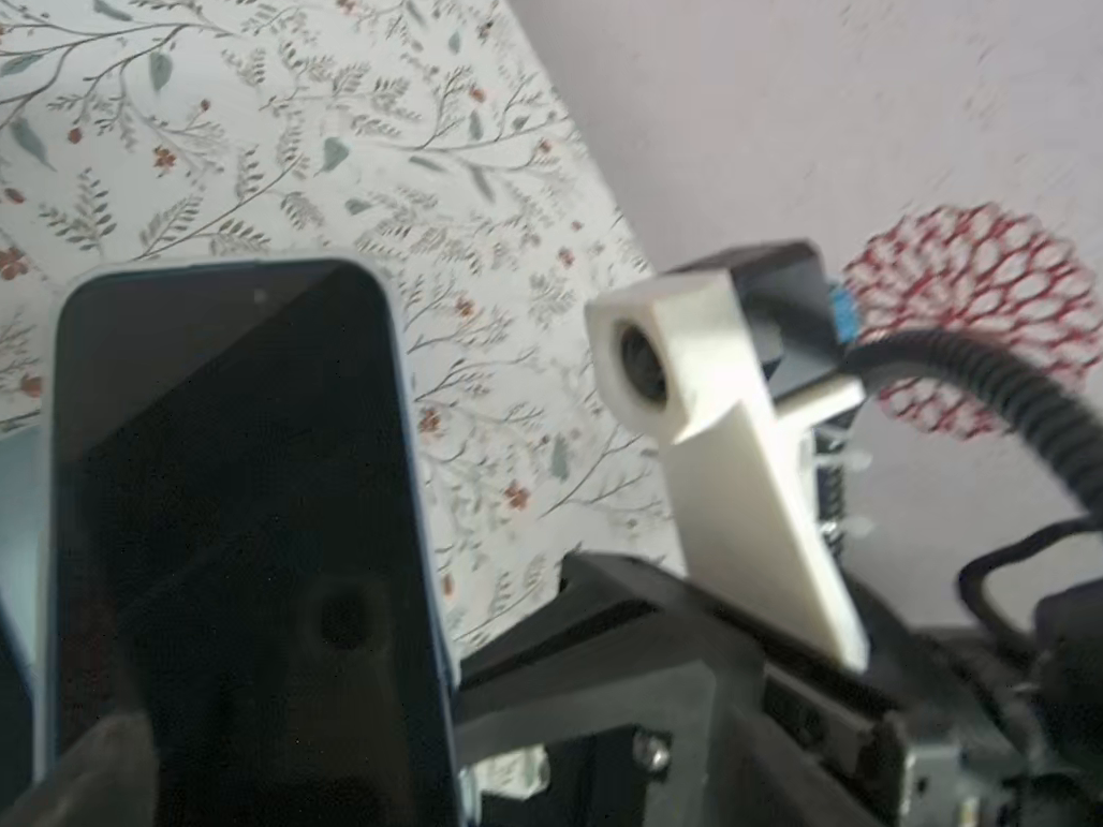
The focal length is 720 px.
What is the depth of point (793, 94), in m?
0.601
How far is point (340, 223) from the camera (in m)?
0.466
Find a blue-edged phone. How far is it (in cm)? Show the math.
Pixel: (240, 589)
Endpoints: (52, 655), (435, 616)
Apparent size = √((435 − 52)² + (655 − 616)²) = 385 px
Real size ≈ 7.1 cm
Depth = focal length × real size ÷ apparent size = 720 × 7.1 ÷ 385 = 13.3 cm
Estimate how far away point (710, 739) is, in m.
0.139
